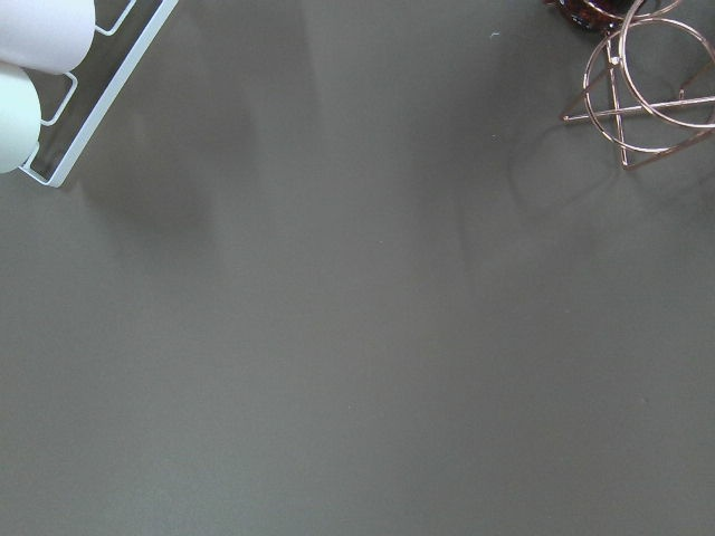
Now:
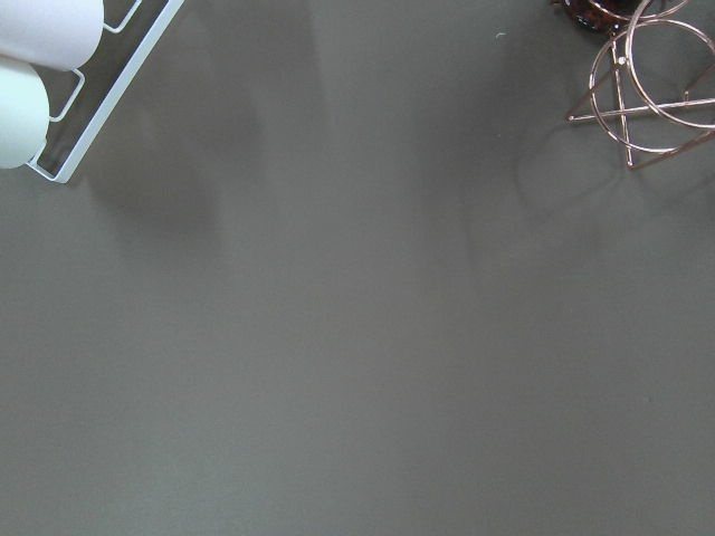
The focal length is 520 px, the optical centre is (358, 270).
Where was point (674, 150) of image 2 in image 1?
[668, 149]
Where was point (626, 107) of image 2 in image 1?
[620, 107]
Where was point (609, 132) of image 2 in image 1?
[603, 132]
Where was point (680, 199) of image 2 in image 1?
[676, 198]
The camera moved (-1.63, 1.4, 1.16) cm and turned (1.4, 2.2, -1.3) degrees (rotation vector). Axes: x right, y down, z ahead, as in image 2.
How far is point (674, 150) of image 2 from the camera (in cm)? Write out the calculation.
Match in image 1: (668, 149)
Lens distortion: small
Without the rotation = (668, 149) rotated by (-1.4, -2.2, 1.3) degrees = (642, 171)
Parallax in x = 642 − 674 = -32 px
Pixels from centre = 642 − 358 = 284 px
Depth = (focal length × move right − pixels from centre × move ahead) ÷ parallax = (520 × (-1.63) − 284 × 1.16) ÷ (-32) = (-847.6 − 329.44) ÷ (-32) = -1177.04 ÷ (-32) = 36.8 cm
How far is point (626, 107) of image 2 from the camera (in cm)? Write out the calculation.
Match in image 1: (620, 107)
Lens distortion: small
Without the rotation = (620, 107) rotated by (-1.4, -2.2, 1.3) degrees = (597, 129)
Parallax in x = 597 − 626 = -29 px
Pixels from centre = 597 − 358 = 239 px
Depth = (focal length × move right − pixels from centre × move ahead) ÷ parallax = (520 × (-1.63) − 239 × 1.16) ÷ (-29) = (-847.6 − 277.24) ÷ (-29) = -1124.84 ÷ (-29) = 38.8 cm
